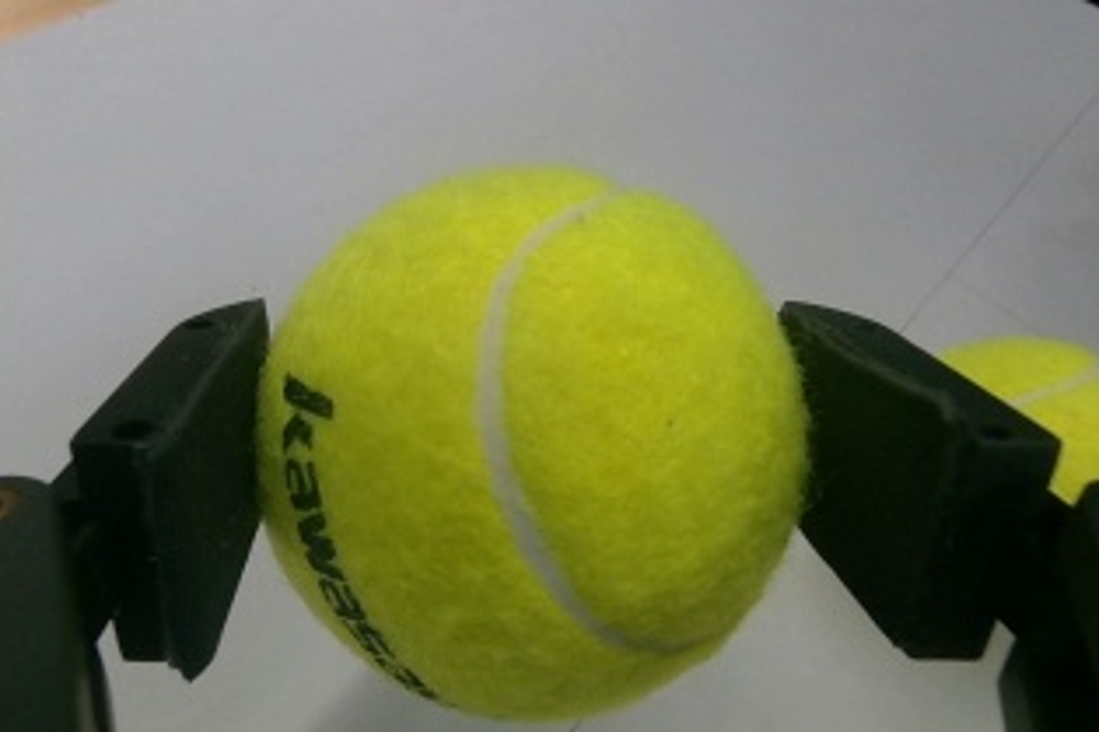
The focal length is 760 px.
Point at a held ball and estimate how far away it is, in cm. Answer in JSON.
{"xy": [537, 436], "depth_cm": 7.5}
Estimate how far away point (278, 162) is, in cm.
25.3
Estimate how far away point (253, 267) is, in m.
0.23
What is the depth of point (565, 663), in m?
0.08
